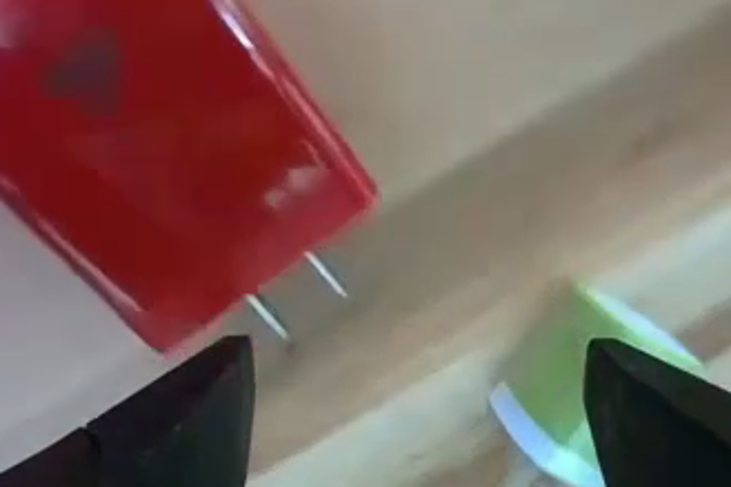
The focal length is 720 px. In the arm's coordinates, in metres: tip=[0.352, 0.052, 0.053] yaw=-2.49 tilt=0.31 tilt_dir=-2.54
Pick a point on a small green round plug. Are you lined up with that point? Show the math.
Small green round plug: at (549, 383)
Spot straight below the gripper: (335, 275)
Gap right in the image ≈ 0.042 m
Gap up in the image ≈ -0.024 m
Image right, in the arm's axes = (cos(yaw), sin(yaw)) = (cos(-2.49), sin(-2.49)) = (-0.795, -0.606)
Image up, in the arm's axes = (-sin(yaw), cos(yaw)) = (0.606, -0.795)
Move = gap right * image right + gap up * image up = 0.042 * (-0.795, -0.606) + (-0.024) * (0.606, -0.795) = (-0.048, -0.006) m
Target = tip + move = (0.352, 0.052) + (-0.048, -0.006) = (0.304, 0.046) m
Length of the move = sqrt((-0.048)^2 + (-0.006)^2) = 0.048 m
Lined up (within 0.02 m)? 0.048 >= 0.02, so no
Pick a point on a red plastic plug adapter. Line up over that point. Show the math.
Red plastic plug adapter: at (136, 147)
Spot straight below the gripper: (335, 275)
Gap right in the image ≈ -0.037 m
Gap up in the image ≈ 0.034 m
Image right, in the arm's axes = (cos(yaw), sin(yaw)) = (cos(-2.49), sin(-2.49)) = (-0.795, -0.606)
Image up, in the arm's axes = (-sin(yaw), cos(yaw)) = (0.606, -0.795)
Move = gap right * image right + gap up * image up = -0.037 * (-0.795, -0.606) + 0.034 * (0.606, -0.795) = (0.050, -0.005) m
Target = tip + move = (0.352, 0.052) + (0.050, -0.005) = (0.402, 0.047) m
Length of the move = sqrt(0.050^2 + (-0.005)^2) = 0.050 m
Lined up before the move (within 0.02 m)? 0.050 >= 0.02, so no
